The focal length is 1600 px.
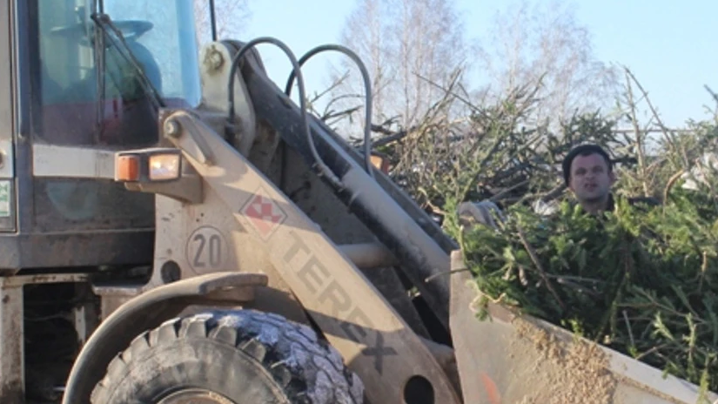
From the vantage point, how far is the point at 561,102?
10783 mm

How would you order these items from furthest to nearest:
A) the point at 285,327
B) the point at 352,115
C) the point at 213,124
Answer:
the point at 352,115 → the point at 213,124 → the point at 285,327

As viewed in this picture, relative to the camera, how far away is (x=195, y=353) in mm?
5809

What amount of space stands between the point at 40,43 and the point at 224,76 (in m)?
0.83

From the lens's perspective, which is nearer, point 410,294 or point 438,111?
point 410,294

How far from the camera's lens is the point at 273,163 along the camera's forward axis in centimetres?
703

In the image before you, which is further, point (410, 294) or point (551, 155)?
point (551, 155)

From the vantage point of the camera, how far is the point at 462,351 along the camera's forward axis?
17.7 feet

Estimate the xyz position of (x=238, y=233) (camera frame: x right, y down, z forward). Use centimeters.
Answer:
(-46, 12, 625)

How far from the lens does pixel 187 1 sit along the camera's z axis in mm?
7109

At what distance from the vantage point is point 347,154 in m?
6.94

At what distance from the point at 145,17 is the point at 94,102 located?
0.45 meters

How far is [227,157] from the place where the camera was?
6314 millimetres

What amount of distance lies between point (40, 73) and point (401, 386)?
2.00 metres

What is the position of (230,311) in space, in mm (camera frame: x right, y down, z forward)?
(-467, 400, 5927)

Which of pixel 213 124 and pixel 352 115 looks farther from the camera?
pixel 352 115

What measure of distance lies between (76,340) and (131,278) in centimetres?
49

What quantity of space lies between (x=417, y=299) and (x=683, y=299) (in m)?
1.78

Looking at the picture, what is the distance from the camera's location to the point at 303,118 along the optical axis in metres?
6.81

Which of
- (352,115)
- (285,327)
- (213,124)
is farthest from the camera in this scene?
(352,115)

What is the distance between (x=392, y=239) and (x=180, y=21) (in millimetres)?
1394

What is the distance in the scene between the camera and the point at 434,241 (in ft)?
21.3

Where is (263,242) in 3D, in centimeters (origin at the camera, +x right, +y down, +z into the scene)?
(-36, 15, 615)
